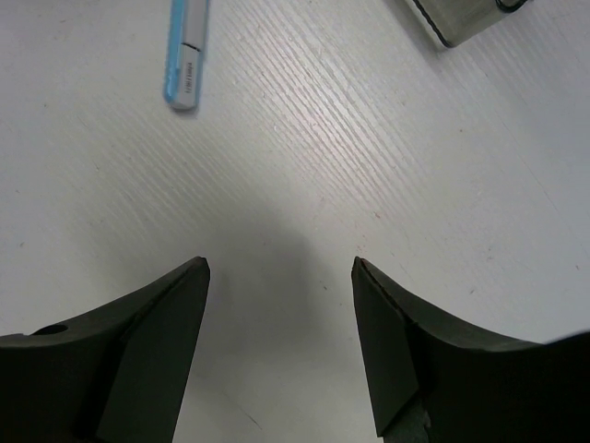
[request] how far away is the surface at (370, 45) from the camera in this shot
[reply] About 7.7 in
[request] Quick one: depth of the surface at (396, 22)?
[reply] About 7.7 in
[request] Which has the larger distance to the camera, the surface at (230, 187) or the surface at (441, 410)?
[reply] The surface at (230, 187)
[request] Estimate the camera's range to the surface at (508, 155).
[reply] About 8.3 in
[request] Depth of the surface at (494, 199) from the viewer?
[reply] About 8.4 in
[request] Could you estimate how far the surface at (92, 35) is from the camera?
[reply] About 7.4 in
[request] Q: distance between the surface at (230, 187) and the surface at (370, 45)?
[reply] About 4.3 in
